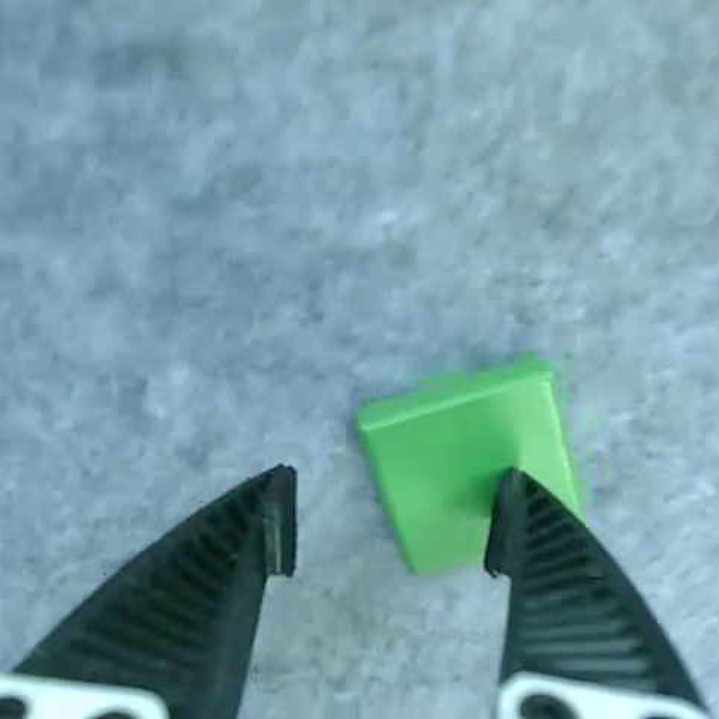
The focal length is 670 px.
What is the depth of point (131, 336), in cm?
12.0
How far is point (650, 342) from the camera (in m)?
0.12
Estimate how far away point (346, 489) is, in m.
0.13
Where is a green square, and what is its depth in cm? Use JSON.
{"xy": [439, 442], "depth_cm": 12.0}
